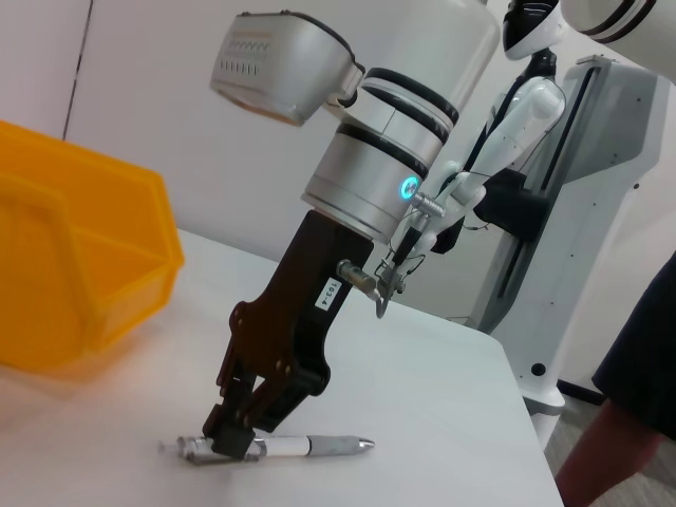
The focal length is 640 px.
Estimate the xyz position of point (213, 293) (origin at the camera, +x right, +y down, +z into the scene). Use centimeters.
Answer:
(-11.3, 3.6, 62.3)

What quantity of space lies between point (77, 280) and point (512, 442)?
35.3cm

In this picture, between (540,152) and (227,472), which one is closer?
(227,472)

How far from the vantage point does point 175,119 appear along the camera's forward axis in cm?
80.4

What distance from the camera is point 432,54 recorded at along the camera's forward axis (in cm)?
32.1

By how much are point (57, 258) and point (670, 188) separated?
269.1 cm

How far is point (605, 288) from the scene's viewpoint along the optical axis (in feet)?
8.929

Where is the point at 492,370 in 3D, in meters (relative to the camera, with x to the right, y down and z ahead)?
(0.165, 0.116, 0.658)

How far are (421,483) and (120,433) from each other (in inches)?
7.51

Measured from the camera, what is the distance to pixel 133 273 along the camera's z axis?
1.597 ft

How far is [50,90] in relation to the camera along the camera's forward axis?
2.526 feet

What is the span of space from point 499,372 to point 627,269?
228.5 cm

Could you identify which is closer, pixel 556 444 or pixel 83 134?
pixel 83 134

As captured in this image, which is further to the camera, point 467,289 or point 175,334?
point 467,289

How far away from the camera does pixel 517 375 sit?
2.024m

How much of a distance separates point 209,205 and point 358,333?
29.5 cm

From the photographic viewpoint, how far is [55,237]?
0.360 metres

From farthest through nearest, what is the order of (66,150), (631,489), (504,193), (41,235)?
(631,489) → (504,193) → (66,150) → (41,235)

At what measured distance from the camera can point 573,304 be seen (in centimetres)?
193.9

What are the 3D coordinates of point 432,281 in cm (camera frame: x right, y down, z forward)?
(40.4, 10.0, 255.8)

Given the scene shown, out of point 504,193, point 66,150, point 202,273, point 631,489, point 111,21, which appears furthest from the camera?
point 631,489

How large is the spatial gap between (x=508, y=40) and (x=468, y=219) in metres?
0.674

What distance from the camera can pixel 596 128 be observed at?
73.33 inches
